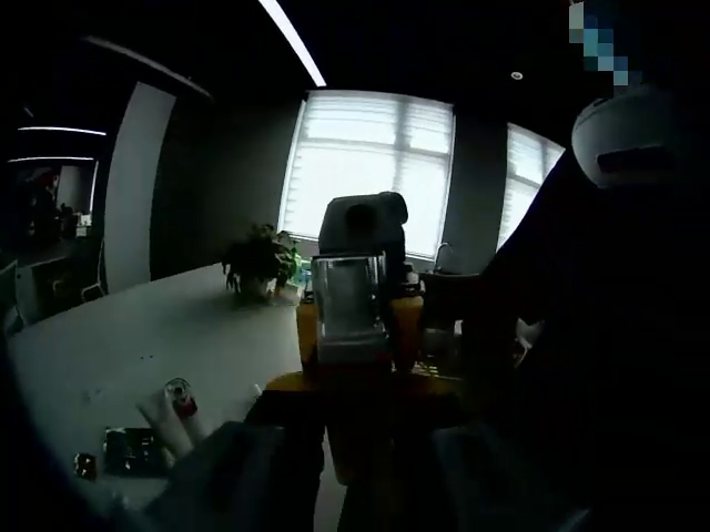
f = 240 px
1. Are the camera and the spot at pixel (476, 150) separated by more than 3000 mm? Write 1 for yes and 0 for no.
0
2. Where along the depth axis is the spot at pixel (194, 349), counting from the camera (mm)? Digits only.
537
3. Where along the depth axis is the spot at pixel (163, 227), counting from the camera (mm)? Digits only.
2531
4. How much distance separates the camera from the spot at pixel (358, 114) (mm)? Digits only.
2229
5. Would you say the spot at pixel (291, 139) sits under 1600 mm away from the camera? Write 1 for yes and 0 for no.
0
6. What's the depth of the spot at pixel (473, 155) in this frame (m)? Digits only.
2.093
